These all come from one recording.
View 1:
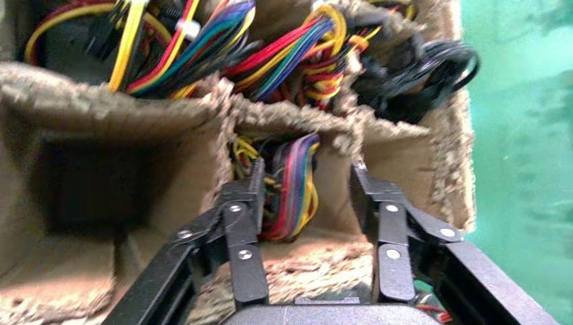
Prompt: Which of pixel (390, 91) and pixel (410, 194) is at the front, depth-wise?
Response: Pixel (390, 91)

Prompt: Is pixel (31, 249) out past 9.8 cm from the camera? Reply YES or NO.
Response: YES

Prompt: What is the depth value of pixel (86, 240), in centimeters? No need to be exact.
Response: 22 cm

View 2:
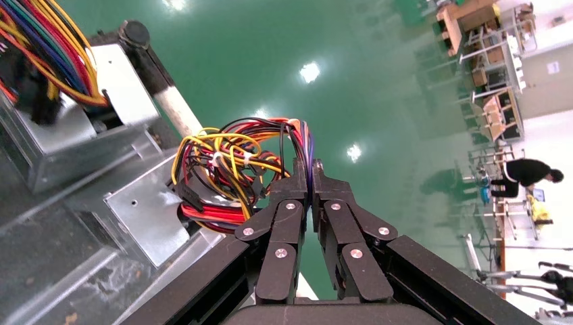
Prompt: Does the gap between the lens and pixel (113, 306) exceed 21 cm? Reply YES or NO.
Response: YES

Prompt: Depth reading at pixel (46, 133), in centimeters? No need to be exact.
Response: 19 cm

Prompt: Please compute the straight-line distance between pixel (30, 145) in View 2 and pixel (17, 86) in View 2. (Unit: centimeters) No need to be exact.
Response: 4 cm

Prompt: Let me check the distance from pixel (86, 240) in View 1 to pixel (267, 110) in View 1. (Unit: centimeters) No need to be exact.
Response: 17 cm

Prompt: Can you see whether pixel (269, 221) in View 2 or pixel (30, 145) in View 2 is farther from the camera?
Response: Pixel (30, 145) in View 2

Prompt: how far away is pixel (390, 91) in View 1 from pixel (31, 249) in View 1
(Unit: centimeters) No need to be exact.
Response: 25 cm

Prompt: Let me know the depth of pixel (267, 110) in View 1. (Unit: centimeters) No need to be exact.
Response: 17 cm

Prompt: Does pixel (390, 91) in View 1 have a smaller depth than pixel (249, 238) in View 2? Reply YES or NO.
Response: NO

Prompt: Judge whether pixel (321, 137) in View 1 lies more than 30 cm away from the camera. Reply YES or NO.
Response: NO

